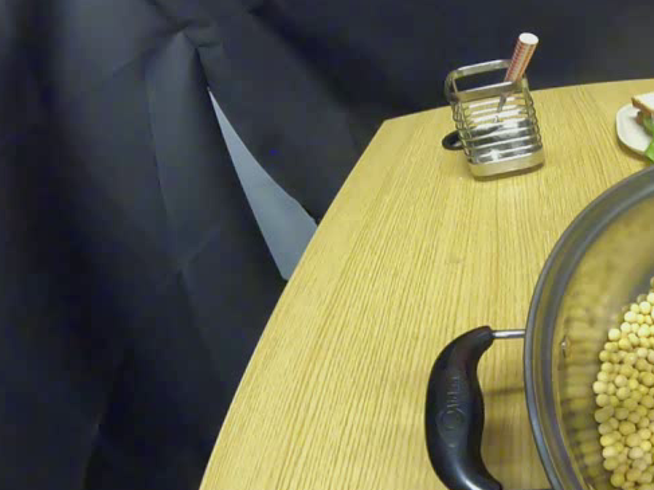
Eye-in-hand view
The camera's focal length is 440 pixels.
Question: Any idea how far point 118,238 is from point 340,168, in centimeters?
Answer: 44.6 centimeters

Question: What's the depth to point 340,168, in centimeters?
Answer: The depth is 84.5 centimeters.

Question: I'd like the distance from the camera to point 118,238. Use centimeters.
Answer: It's roughly 60.5 centimeters from the lens.

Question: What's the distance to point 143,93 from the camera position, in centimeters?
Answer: Roughly 63.5 centimeters from the viewpoint.

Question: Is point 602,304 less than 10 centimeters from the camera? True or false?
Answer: False.

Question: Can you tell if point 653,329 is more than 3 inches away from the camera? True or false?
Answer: True.

